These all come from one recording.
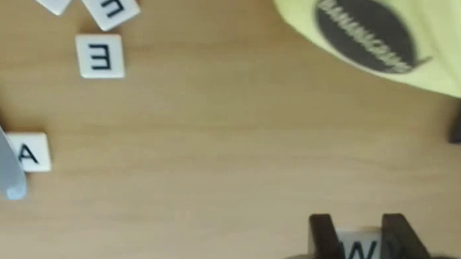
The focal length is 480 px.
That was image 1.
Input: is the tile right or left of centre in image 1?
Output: left
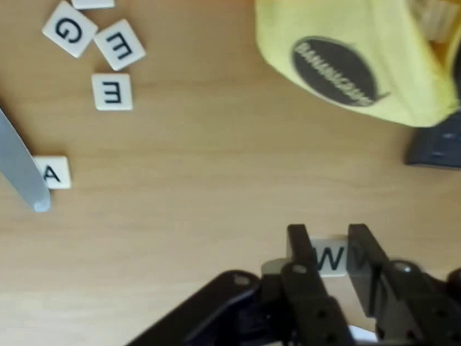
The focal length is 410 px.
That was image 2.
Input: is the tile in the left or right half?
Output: left
